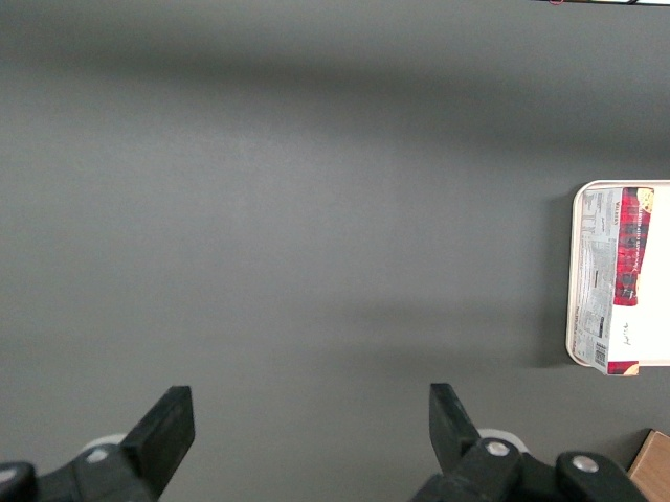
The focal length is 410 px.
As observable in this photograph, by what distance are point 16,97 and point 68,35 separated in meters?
0.109

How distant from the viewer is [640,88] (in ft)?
1.838

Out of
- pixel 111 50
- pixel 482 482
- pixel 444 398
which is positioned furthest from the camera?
pixel 111 50

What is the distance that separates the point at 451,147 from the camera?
0.561m

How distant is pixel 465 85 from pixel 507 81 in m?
0.058

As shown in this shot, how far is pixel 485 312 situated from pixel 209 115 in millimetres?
475

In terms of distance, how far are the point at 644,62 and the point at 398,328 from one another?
50.0 cm

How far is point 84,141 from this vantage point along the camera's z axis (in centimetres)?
54.8

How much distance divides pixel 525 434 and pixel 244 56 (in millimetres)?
685

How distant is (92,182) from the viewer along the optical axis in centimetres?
55.5

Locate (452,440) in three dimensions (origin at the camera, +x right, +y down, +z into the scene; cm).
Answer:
(3.1, 5.0, 10.9)

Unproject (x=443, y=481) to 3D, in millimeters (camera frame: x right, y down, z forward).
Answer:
(21, 46, 82)

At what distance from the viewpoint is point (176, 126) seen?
1.804ft

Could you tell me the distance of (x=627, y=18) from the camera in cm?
54.7

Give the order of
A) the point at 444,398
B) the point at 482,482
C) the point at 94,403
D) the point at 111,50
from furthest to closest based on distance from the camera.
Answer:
the point at 94,403
the point at 111,50
the point at 444,398
the point at 482,482

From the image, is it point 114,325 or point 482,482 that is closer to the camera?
point 482,482

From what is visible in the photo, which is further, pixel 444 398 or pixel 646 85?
pixel 646 85

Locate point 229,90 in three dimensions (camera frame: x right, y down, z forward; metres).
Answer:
(-0.146, -0.225, 0.547)

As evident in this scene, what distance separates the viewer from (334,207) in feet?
1.860

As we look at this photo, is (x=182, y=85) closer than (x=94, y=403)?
Yes

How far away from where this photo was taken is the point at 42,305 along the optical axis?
0.573 meters

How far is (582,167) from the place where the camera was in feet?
1.864

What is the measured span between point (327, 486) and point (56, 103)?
2.201 ft
